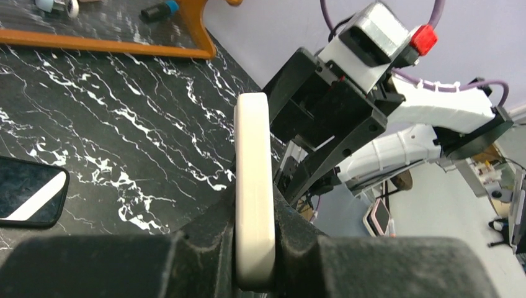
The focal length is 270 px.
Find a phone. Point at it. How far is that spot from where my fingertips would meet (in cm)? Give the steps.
Where the fingertips would meet: at (253, 183), depth ≈ 14.9 cm
Phone: at (33, 182), depth ≈ 31.4 cm
Forward = object depth − fingertip depth = 31.4 − 14.9 = 16.5 cm
Right of the fingertips ≈ -26.4 cm
Down from the fingertips ≈ 1.9 cm
Distance = √(forward² + right² + down²) = √(16.5² + (-26.4)² + 1.9²) = 31.2 cm
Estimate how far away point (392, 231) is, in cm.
99.0
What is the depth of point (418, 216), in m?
2.689
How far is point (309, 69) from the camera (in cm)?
22.8
